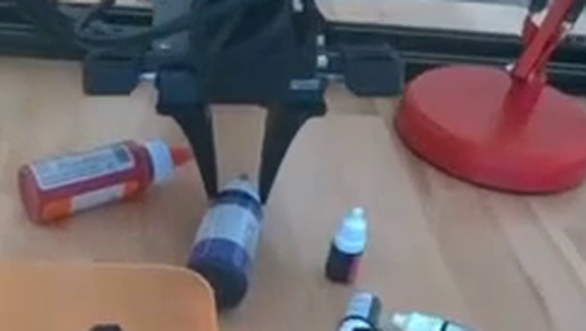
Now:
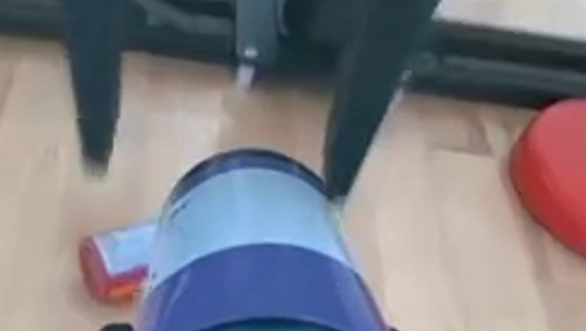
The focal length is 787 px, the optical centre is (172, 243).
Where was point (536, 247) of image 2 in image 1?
[418, 174]
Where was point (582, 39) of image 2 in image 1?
[455, 31]
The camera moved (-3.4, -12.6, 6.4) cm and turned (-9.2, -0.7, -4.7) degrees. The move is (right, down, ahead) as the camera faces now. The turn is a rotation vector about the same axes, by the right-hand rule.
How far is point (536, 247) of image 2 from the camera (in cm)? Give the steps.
Match in image 1: (418, 174)
Lens distortion: small
Corrected for the turn = (418, 174) rotated by (9.2, 0.7, 4.7) degrees = (445, 65)
Disparity in y = 65 - 247 = -182 px
Pixels from centre = 65 - 243 = -178 px
Depth = (focal length * move down - pixels from centre * move ahead) / disparity = (787 * (-12.6) - (-178) * 6.4) / (-182) = (-9916.2 - (-1139.2)) / (-182) = -8777 / (-182) = 48.2 cm
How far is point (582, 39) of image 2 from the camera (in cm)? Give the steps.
Match in image 1: (455, 31)
Lens distortion: small
Corrected for the turn = (455, 31) rotated by (9.2, 0.7, 4.7) degrees = (505, -87)
Disparity in y = -87 - 39 = -126 px
Pixels from centre = -87 - 243 = -330 px
Depth = (focal length * move down - pixels from centre * move ahead) / disparity = (787 * (-12.6) - (-330) * 6.4) / (-126) = (-9916.2 - (-2112)) / (-126) = -7804.2 / (-126) = 61.9 cm
